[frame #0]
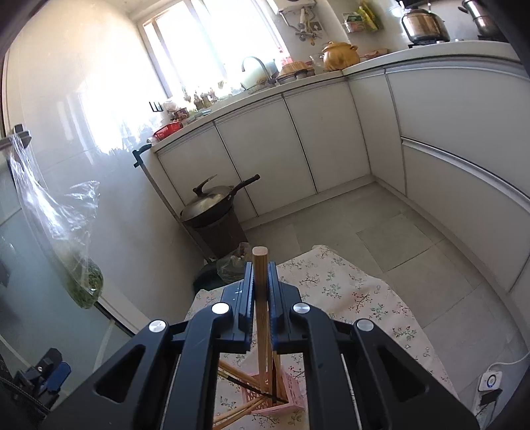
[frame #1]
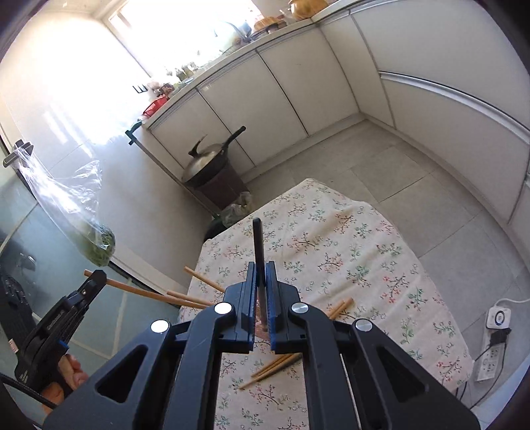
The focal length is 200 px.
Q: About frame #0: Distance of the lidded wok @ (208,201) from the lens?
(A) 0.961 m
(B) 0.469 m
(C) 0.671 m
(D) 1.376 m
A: A
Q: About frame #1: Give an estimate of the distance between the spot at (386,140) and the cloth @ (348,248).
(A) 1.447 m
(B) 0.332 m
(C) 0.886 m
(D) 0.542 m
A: C
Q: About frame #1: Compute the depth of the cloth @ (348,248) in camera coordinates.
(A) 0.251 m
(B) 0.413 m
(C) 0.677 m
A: B
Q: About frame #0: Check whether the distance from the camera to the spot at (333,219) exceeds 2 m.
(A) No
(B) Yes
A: A
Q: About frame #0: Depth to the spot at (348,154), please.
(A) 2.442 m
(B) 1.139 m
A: B
